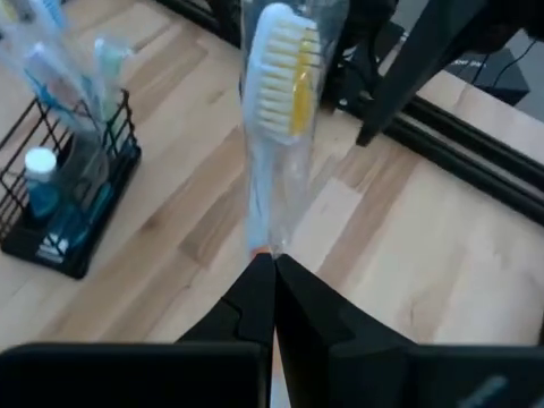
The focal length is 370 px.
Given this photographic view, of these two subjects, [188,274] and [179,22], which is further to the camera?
[179,22]

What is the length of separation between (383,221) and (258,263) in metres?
0.363

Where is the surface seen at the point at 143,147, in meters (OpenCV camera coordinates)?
(-0.150, -0.065, 0.415)

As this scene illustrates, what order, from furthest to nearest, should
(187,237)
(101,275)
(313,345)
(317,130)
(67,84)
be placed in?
(317,130) > (187,237) > (101,275) > (67,84) > (313,345)

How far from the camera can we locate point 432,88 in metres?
0.559

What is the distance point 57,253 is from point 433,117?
0.481 meters

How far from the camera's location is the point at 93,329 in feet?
1.038

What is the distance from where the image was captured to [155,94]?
455 mm

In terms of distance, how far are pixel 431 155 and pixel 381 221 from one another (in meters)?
0.128

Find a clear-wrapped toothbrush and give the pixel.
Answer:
(278, 125)

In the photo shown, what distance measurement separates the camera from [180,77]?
1.562 ft

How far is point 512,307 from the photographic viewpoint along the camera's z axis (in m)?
0.416

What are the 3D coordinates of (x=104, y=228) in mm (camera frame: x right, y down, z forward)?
(-168, 24, 355)

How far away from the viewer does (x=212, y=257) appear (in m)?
0.371

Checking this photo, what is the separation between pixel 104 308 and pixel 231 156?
21.5 cm

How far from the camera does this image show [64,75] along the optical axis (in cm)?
24.4

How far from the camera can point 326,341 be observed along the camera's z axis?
6.0cm

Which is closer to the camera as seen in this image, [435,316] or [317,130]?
[435,316]

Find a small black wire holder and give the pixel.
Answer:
(57, 193)
